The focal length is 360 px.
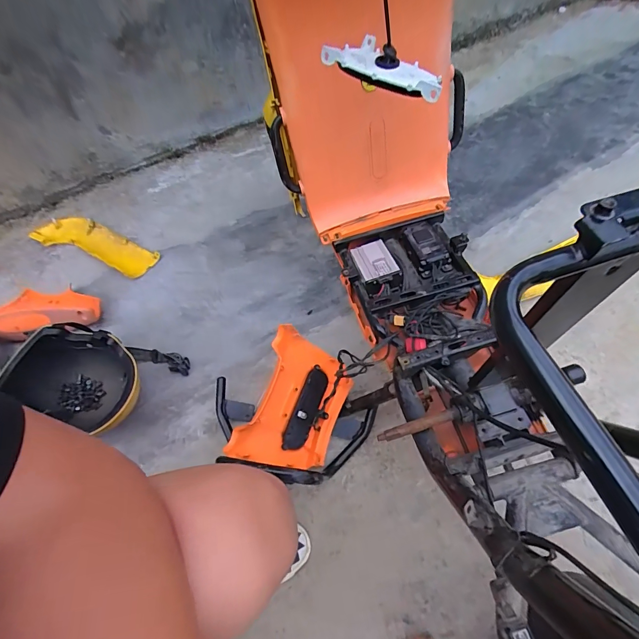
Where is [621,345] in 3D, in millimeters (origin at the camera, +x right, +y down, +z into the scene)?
(693, 60, 825)

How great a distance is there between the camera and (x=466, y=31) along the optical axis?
5.112 ft

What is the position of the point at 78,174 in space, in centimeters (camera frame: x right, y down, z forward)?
(-76.2, -45.7, 113.5)

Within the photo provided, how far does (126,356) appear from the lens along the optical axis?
0.746m

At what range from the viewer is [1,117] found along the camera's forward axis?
38.14 inches

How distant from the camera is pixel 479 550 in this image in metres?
0.612

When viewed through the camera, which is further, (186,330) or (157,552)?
(186,330)

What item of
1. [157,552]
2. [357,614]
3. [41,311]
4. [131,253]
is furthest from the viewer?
[131,253]

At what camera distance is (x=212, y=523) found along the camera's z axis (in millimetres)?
233

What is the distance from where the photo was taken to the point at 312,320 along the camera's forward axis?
0.893 meters

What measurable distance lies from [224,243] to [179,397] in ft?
1.487

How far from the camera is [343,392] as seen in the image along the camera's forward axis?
707mm

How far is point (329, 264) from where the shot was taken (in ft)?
3.207

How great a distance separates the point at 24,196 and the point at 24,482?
1.276 meters

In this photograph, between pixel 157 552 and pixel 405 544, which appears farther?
pixel 405 544

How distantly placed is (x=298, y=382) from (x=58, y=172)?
1.040m

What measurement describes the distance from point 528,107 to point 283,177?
3.852 feet

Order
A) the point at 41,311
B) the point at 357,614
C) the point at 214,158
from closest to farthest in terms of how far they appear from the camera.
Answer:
the point at 357,614 → the point at 41,311 → the point at 214,158

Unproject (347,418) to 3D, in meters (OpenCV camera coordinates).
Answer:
(0.058, 0.204, 0.744)

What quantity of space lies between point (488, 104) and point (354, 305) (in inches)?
44.08

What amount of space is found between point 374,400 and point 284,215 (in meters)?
0.637

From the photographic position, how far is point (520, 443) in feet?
1.505

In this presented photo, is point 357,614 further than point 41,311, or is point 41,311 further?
point 41,311
